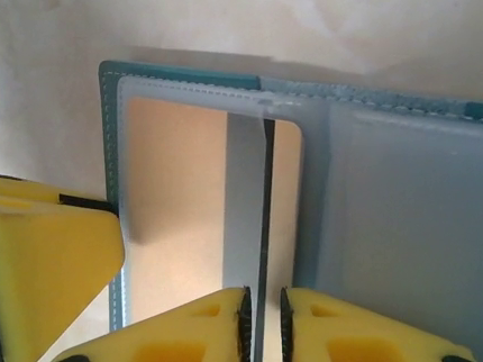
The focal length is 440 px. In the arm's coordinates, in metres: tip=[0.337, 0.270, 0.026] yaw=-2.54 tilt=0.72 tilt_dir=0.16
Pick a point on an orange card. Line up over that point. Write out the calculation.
Orange card: pixel (175, 193)
Spot straight below the gripper: (272, 305)
Error right in the picture ≈ -0.029 m
Error up in the picture ≈ 0.019 m
Picture right, in the arm's axes = (cos(yaw), sin(yaw)) = (cos(-2.54), sin(-2.54)) = (-0.824, -0.566)
Picture up, in the arm's axes = (-sin(yaw), cos(yaw)) = (0.566, -0.824)
Move = error right × picture right + error up × picture up = -0.029 × (-0.824, -0.566) + 0.019 × (0.566, -0.824) = (0.035, 0.001) m
Target = tip + move = (0.337, 0.270) + (0.035, 0.001) = (0.372, 0.271) m
Distance to move = √(0.035² + 0.001²) = 0.035 m
Lined up already (within 0.02 m)? 0.035 ≥ 0.02, so no
